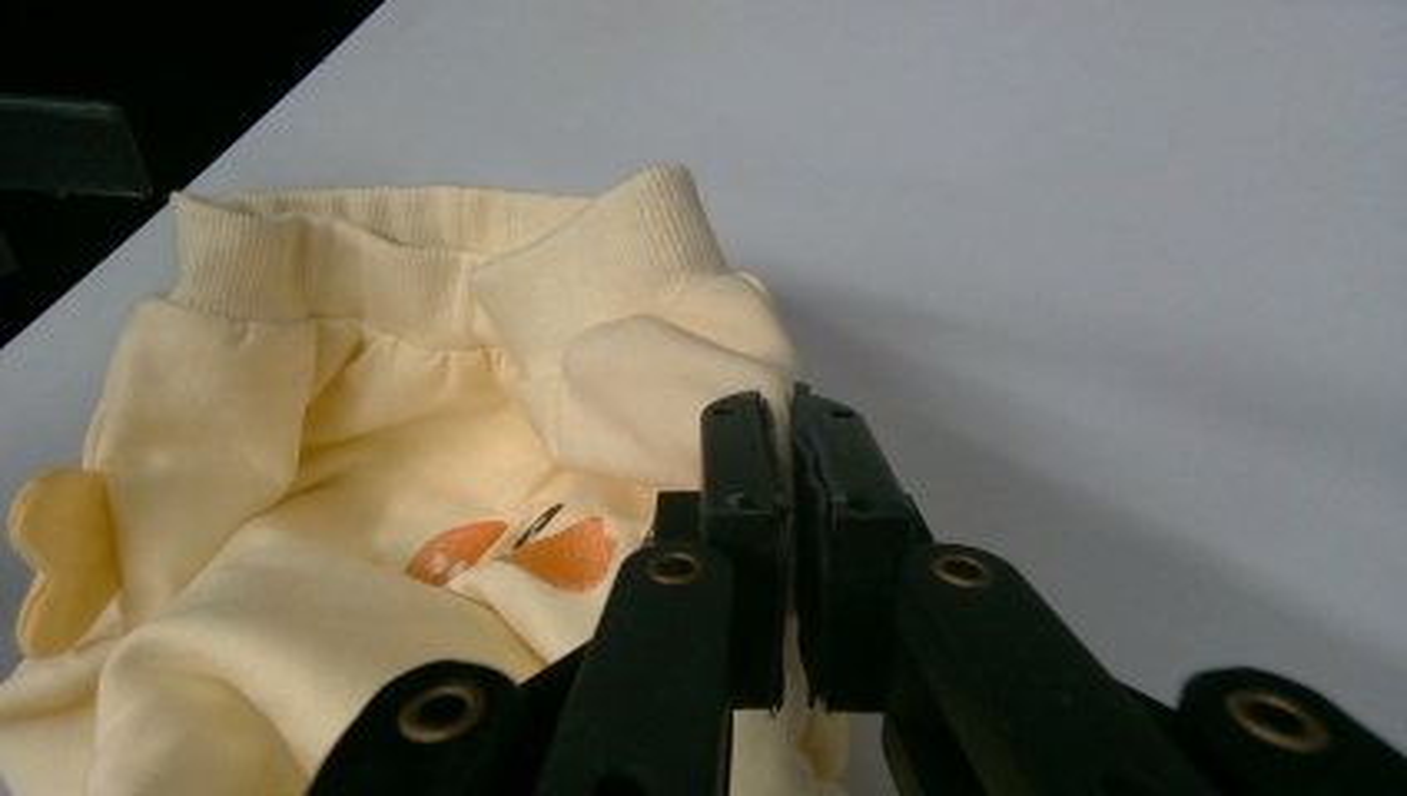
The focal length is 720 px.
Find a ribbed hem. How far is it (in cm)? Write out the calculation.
Position in the image: (406, 257)
Endpoints: (441, 186), (449, 345)
Apparent span = sqrt((449 - 441)**2 + (345 - 186)**2) = 159 px
Real span ~ 4.5 cm
Distance from the camera = focal length * real span / apparent span = 720 * 4.5 / 159 = 20.4 cm
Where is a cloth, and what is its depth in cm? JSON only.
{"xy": [423, 369], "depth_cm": 21.3}
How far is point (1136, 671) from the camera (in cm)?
13.9
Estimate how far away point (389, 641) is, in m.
0.166
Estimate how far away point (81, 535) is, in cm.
18.5
